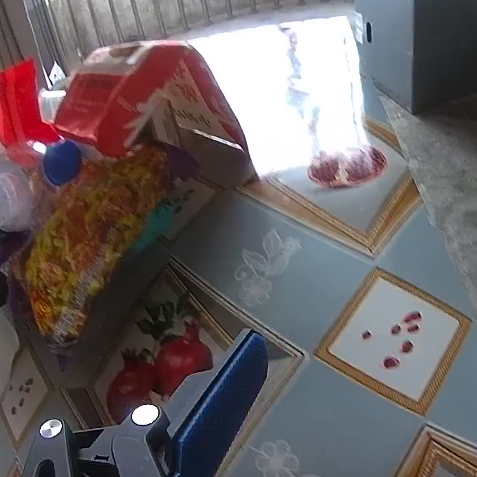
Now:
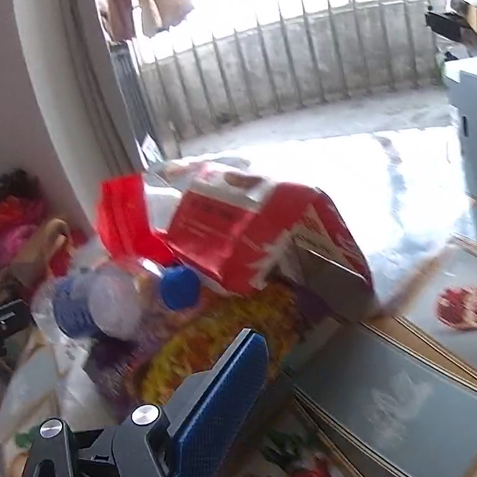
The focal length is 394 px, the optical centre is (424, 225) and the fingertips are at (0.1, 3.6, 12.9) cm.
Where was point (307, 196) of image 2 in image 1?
[179, 52]
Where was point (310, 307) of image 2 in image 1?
[179, 164]
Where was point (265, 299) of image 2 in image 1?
[138, 161]
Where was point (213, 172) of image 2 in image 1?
[101, 53]
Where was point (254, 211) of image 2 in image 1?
[129, 73]
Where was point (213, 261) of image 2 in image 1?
[92, 129]
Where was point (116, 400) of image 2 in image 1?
[6, 287]
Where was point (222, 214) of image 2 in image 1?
[103, 85]
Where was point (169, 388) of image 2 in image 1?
[49, 262]
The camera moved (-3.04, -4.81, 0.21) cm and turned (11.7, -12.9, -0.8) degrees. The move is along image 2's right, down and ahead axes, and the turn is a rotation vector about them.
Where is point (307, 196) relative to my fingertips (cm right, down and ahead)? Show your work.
Same point in image 1: (179, 52)
Lens distortion: too large to triangulate
Estimated depth ≈ 24.8 cm
Right of the camera ≈ -7.6 cm
Down from the camera ≈ -1.9 cm
From the fingertips = (right, down, depth) - fingertips = (-7.6, -1.9, 24.8) - (0.1, 3.6, 12.9) = (-7.7, -5.5, 11.9) cm
Is that point where the fingertips would close? no
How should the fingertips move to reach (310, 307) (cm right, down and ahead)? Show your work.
Same point in image 1: (179, 164)
Lens distortion: too large to triangulate
Estimated depth ≈ 25.3 cm
Right of the camera ≈ -7.7 cm
Down from the camera ≈ 5.5 cm
From the fingertips = (right, down, depth) - fingertips = (-7.7, 5.5, 25.3) - (0.1, 3.6, 12.9) = (-7.8, 1.9, 12.4) cm
Is that point where the fingertips would close? no
